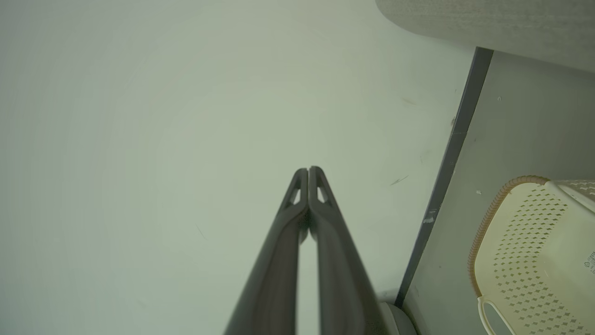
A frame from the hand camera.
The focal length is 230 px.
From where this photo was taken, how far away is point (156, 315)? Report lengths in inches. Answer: 38.1in.
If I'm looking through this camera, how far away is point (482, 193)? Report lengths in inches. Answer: 22.7in.
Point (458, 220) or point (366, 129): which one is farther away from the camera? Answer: Point (458, 220).
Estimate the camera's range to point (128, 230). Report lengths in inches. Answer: 26.0in.
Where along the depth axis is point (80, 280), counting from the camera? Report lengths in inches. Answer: 30.2in.
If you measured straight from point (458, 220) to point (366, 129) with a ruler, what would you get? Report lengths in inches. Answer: 16.0in.
